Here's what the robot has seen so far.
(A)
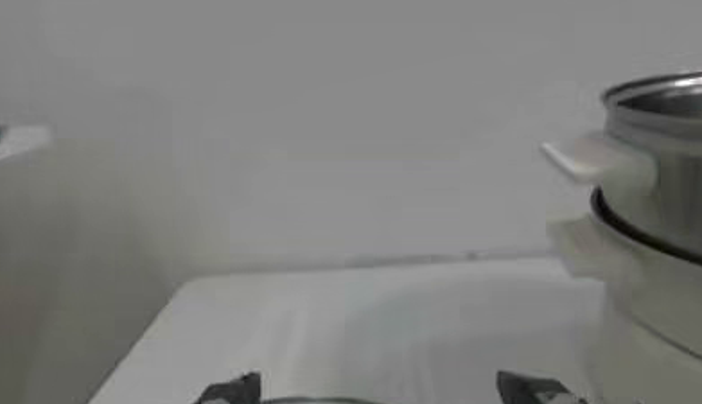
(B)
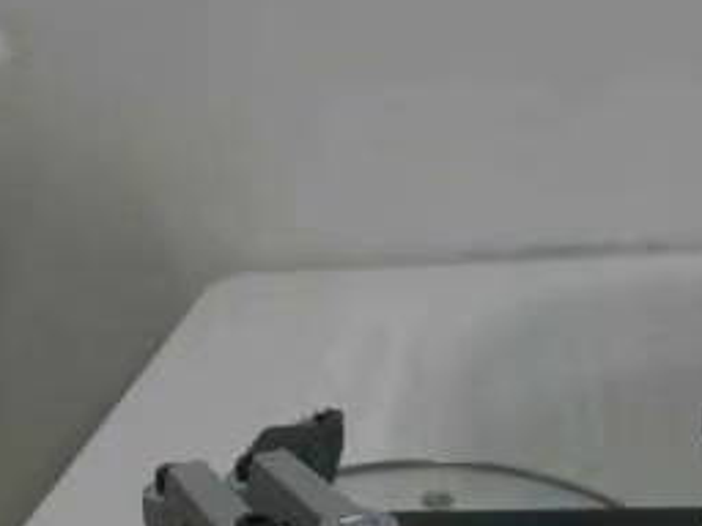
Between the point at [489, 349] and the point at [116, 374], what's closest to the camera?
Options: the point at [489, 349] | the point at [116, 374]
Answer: the point at [489, 349]
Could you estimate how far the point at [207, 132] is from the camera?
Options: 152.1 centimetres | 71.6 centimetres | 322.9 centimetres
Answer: 71.6 centimetres
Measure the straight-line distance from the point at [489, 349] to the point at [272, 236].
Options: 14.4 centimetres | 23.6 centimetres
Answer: 23.6 centimetres
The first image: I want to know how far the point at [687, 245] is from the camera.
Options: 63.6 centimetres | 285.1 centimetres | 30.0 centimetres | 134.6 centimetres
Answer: 30.0 centimetres
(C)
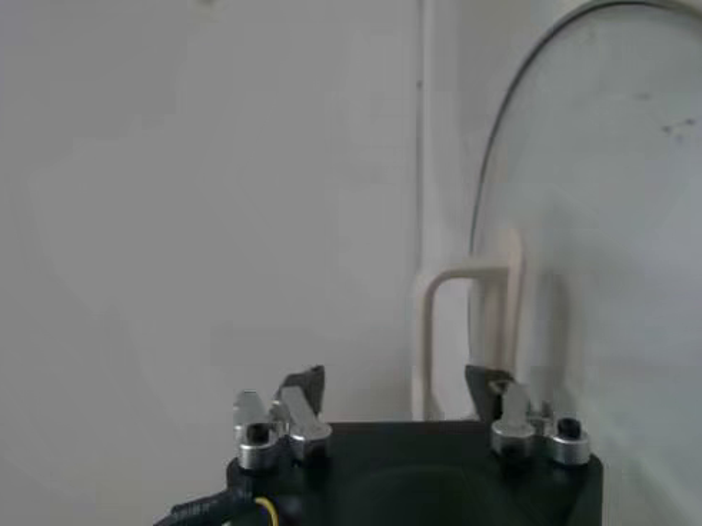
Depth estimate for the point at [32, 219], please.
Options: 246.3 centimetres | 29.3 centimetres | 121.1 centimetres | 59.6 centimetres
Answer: 59.6 centimetres
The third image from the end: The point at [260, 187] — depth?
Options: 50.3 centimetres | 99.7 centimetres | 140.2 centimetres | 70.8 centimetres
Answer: 70.8 centimetres
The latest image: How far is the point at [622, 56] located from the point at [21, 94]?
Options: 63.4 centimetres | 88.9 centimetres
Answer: 63.4 centimetres
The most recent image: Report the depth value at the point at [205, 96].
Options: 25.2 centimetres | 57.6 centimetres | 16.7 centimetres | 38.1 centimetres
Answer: 57.6 centimetres
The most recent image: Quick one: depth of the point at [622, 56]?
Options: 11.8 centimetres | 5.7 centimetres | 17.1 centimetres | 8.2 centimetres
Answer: 17.1 centimetres
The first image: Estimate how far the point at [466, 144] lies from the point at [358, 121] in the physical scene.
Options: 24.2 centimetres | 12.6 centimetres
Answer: 12.6 centimetres
